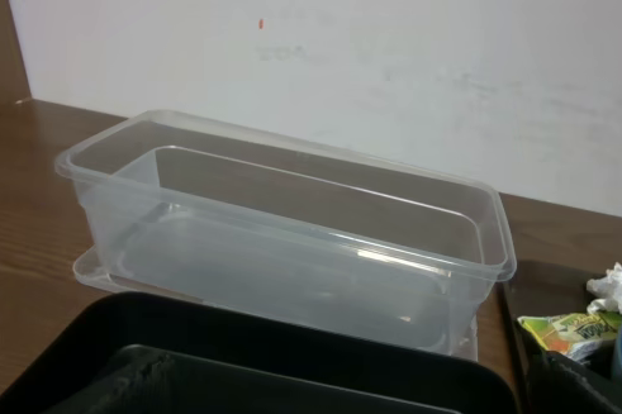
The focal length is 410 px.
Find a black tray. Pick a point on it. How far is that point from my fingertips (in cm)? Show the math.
Where the fingertips would meet: pixel (349, 374), depth ≈ 9.5 cm
Black tray: pixel (388, 396), depth ≈ 27.8 cm
Forward = object depth − fingertip depth = 27.8 − 9.5 = 18.3 cm
Right of the fingertips ≈ 2.5 cm
Down from the fingertips ≈ 8.0 cm
Straight-line distance = √(forward² + right² + down²) = √(18.3² + 2.5² + 8.0²) = 20.1 cm
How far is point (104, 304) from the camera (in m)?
0.256
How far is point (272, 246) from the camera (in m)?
0.272
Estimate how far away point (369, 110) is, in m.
0.572
